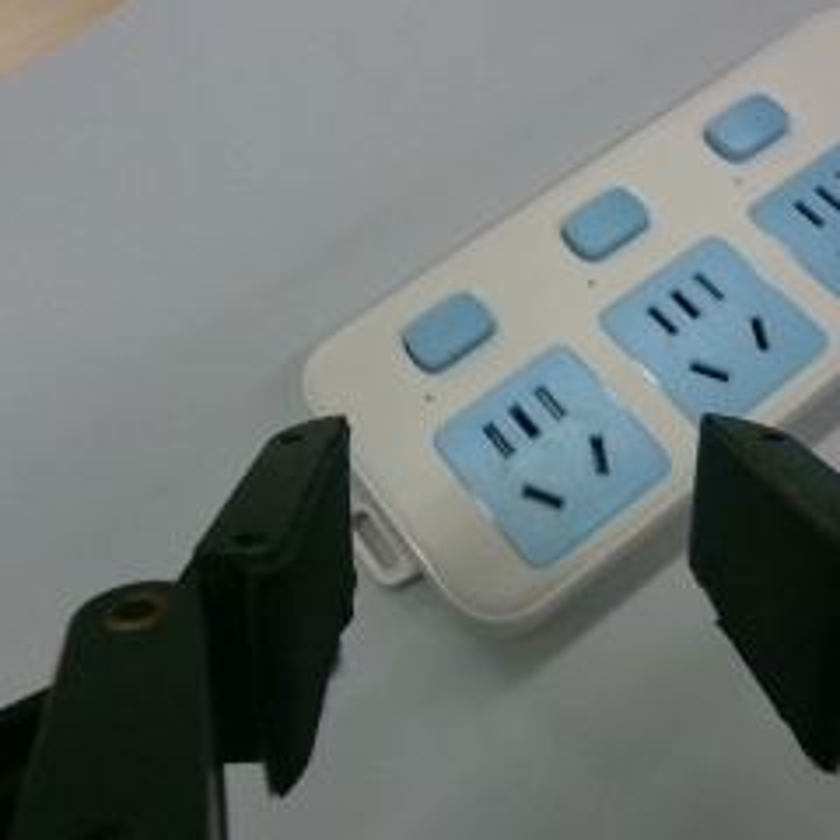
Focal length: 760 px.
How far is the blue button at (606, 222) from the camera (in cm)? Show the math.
Real span ≈ 1.9 cm
Opposite edges: (569, 248), (639, 201)
Span in the image = sqrt((639 - 569)^2 + (248 - 201)^2) = 84 px
Depth = focal length * real span / span in the image = 760 * 1.9 / 84 = 17.2 cm
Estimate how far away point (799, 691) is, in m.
0.08
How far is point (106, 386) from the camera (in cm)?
19.3
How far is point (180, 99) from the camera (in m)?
0.23
